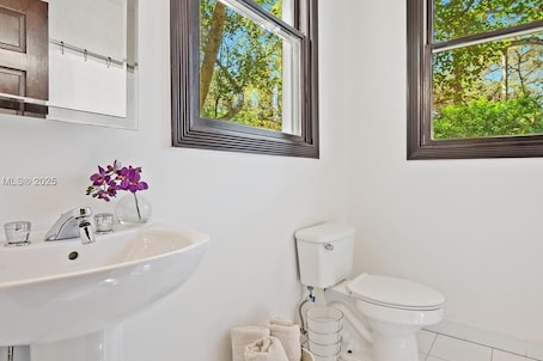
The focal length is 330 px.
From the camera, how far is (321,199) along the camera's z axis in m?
2.05

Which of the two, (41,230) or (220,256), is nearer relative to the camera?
(41,230)

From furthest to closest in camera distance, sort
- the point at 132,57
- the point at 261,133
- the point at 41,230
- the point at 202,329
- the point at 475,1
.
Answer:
the point at 475,1 > the point at 261,133 > the point at 202,329 > the point at 132,57 > the point at 41,230

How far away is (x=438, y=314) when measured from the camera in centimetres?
148

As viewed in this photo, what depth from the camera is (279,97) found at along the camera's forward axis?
1932 millimetres

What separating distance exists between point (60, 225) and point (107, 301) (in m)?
0.34

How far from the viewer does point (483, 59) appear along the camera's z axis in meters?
1.92

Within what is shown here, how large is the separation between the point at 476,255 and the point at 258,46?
170 centimetres

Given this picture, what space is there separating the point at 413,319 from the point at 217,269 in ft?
2.98

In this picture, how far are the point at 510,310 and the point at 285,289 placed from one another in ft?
4.09

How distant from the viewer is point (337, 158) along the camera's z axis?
88.3 inches

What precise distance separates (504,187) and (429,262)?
23.9 inches

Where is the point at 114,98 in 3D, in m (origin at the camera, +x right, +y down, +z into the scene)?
(-0.48, -0.25, 1.03)

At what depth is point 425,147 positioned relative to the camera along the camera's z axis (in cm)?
203

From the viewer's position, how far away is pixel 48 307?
1.73 feet

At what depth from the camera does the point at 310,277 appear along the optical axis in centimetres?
176

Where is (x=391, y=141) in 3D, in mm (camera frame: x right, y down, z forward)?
(792, -253, 2136)

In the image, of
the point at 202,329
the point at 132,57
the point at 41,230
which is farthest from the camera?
the point at 202,329

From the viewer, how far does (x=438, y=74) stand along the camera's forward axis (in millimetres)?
2057

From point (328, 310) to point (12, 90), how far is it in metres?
1.65

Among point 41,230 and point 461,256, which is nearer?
point 41,230

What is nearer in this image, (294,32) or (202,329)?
(202,329)

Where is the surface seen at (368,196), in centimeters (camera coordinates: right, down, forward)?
(67, 11, 223)
